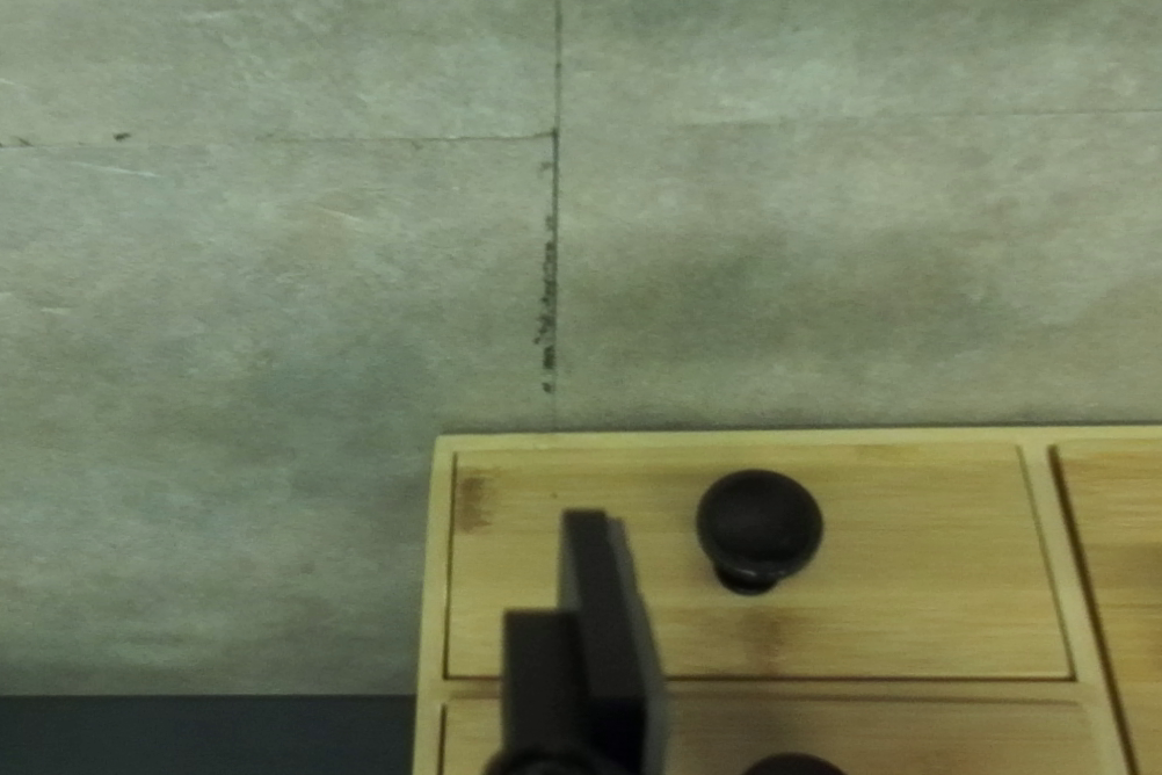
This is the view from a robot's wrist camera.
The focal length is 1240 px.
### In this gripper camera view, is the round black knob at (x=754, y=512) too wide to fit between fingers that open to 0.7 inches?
yes

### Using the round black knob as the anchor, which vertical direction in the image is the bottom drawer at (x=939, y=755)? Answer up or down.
down

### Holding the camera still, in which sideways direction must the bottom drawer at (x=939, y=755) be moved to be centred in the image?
left

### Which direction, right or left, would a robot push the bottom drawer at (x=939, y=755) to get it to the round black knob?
left

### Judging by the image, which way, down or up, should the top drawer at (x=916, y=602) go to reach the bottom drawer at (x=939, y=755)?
down

